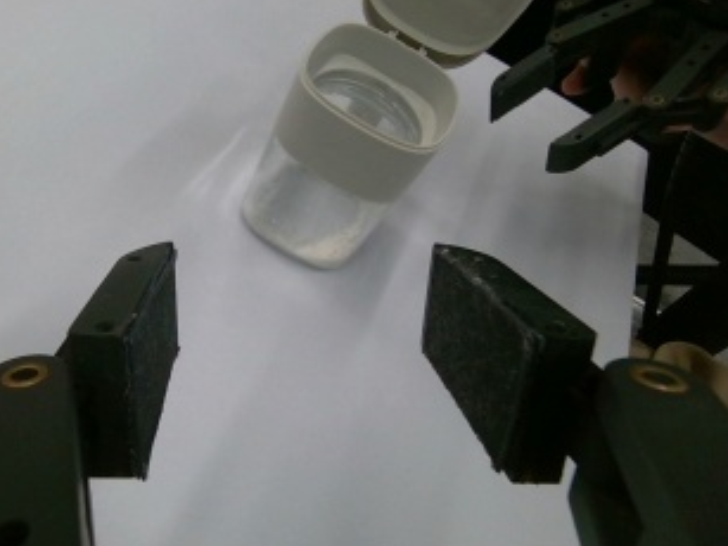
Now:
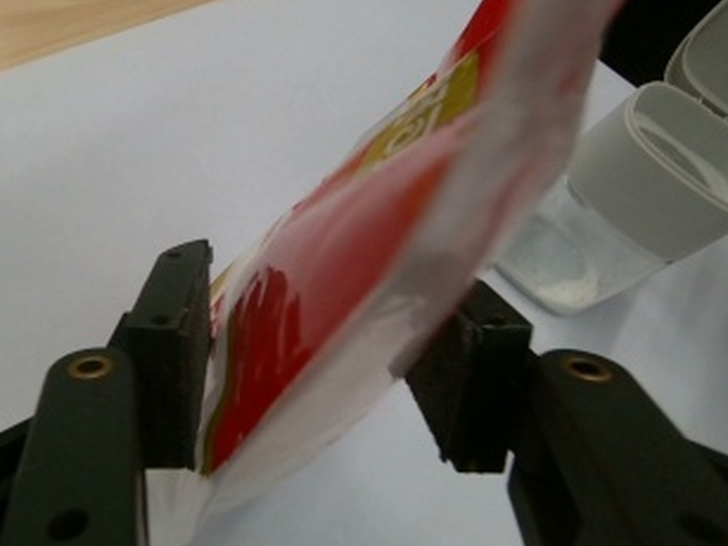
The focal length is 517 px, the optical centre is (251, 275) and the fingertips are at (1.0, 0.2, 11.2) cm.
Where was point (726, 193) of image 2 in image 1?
[433, 120]
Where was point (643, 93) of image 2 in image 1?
[326, 39]
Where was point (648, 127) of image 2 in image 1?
[356, 68]
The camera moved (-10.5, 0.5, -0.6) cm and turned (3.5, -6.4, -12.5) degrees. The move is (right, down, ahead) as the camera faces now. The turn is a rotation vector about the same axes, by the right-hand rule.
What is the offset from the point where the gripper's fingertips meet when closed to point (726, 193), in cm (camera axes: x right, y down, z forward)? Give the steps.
Same point in image 1: (433, 120)
Lens distortion: small
Corrected for the turn = (433, 120) rotated by (-3.5, 6.4, 12.5) degrees = (525, 197)
Disparity in x = 525 - 726 = -201 px
Pixels from centre = 525 - 251 = 274 px
Depth = (focal length · move right - pixels from centre · move ahead) / disparity = (517 · (-10.5) - 274 · (-0.6)) / (-201) = (-5428.5 - (-164.4)) / (-201) = -5264.1 / (-201) = 26.2 cm
Right of the camera ≈ 24.4 cm
Down from the camera ≈ -4.2 cm
Offset = (right, down, depth) - fingertips = (24.4, -4.2, 26.2) - (1.0, 0.2, 11.2) = (23.4, -4.4, 15.0) cm
Would the fingertips close on that exact spot? no
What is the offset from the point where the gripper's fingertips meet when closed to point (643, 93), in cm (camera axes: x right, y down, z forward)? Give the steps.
Same point in image 1: (326, 39)
Lens distortion: small
Corrected for the turn = (326, 39) rotated by (-3.5, 6.4, 12.5) degrees = (430, 98)
Disparity in x = 430 - 643 = -213 px
Pixels from centre = 430 - 251 = 179 px
Depth = (focal length · move right - pixels from centre · move ahead) / disparity = (517 · (-10.5) - 179 · (-0.6)) / (-213) = (-5428.5 - (-107.4)) / (-213) = -5321.1 / (-213) = 25.0 cm
Right of the camera ≈ 19.2 cm
Down from the camera ≈ -8.9 cm
Offset = (right, down, depth) - fingertips = (19.2, -8.9, 25.0) - (1.0, 0.2, 11.2) = (18.2, -9.1, 13.8) cm
Would the fingertips close on that exact spot? no
